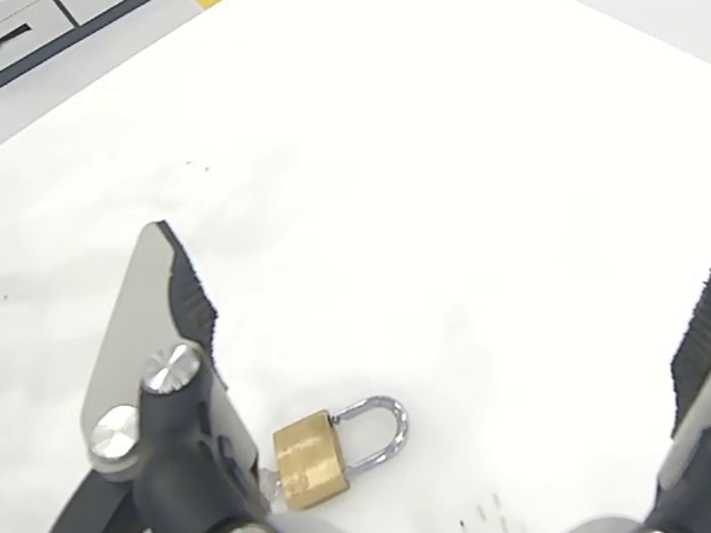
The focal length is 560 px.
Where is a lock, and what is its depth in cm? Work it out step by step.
Position in the image: (310, 474)
Opposite edges: (315, 413), (350, 481)
Size in the image = sqrt((350 - 315)^2 + (481 - 413)^2) = 76 px
Physical size ≈ 4.2 cm
Depth = focal length * physical size / size in the image = 560 * 4.2 / 76 = 30.9 cm
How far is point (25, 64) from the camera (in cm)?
212.9
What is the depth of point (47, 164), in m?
0.533
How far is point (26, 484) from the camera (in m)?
0.346
